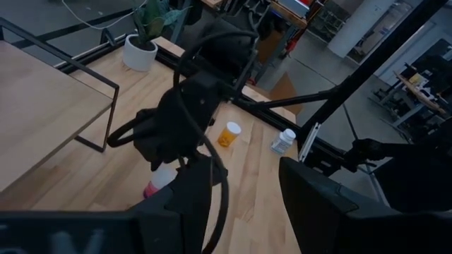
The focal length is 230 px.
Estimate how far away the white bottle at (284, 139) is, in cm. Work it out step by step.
Physical size ≈ 9.5 cm
Edge pixels: (274, 152), (292, 130)
Size in the image = sqrt((292 - 274)^2 + (152 - 130)^2) = 28 px
Distance = focal length * physical size / size in the image = 230 * 9.5 / 28 = 78.0 cm
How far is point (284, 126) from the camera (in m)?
0.91
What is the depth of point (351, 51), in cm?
501.6
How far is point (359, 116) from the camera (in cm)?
415.5
